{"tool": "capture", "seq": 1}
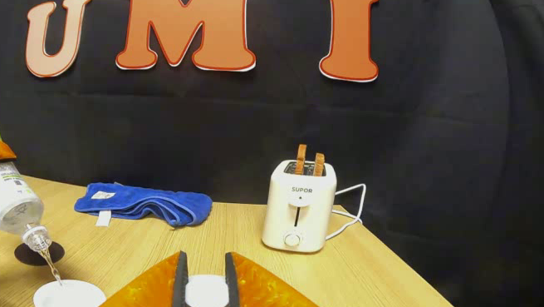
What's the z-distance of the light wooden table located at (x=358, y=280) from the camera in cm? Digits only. 37.9
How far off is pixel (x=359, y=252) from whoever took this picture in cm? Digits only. 47.4
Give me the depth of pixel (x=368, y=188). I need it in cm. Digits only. 66.0
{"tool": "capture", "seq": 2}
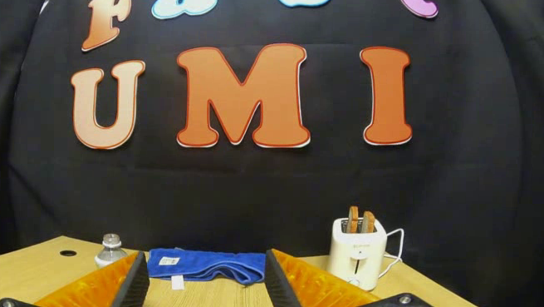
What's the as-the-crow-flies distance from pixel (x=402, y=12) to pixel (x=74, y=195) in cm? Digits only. 128.5
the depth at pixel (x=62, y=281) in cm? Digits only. 42.4
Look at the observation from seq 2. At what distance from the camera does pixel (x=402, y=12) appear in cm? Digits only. 65.2
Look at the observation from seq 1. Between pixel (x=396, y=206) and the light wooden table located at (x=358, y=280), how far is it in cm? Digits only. 34.6
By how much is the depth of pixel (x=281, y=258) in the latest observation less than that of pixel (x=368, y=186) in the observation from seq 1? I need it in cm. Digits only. 52.1
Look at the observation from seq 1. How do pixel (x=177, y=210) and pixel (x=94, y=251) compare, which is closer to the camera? pixel (x=94, y=251)
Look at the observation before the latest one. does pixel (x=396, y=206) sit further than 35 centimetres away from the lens yes
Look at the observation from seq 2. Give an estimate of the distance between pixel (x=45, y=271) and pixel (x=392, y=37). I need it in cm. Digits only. 121.2
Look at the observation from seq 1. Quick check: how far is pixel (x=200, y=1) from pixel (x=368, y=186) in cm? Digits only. 67.3
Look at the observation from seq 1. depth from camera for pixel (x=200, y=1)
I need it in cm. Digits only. 53.5
